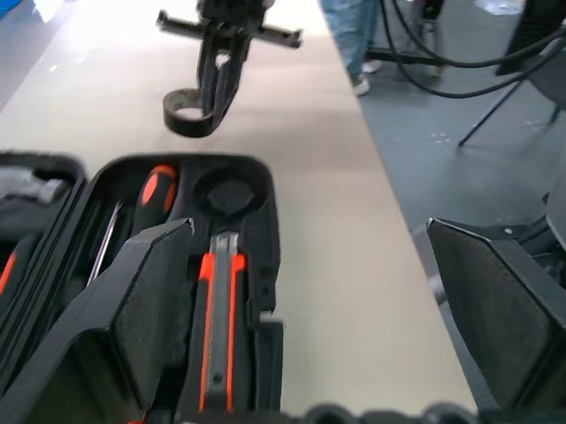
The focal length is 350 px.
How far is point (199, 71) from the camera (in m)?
0.292
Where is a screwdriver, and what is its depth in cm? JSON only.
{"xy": [157, 192], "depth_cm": 25.9}
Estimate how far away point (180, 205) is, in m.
0.252
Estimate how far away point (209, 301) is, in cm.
19.7
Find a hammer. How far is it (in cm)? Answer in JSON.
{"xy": [19, 181], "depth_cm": 26.9}
